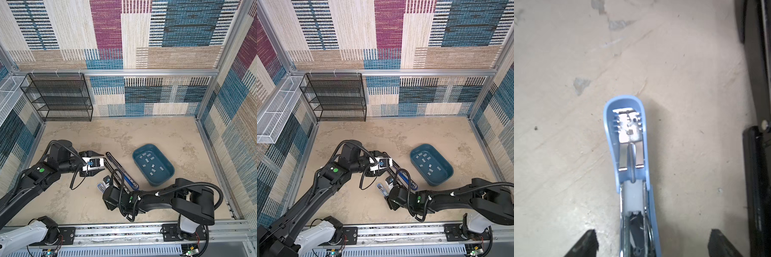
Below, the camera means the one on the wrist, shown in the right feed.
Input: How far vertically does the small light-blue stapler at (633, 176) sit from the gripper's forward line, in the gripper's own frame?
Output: 1.8 cm up
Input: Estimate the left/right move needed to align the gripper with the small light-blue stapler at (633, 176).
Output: 1.2 cm to the left
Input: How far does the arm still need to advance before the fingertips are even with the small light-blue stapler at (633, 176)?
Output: 3.2 cm
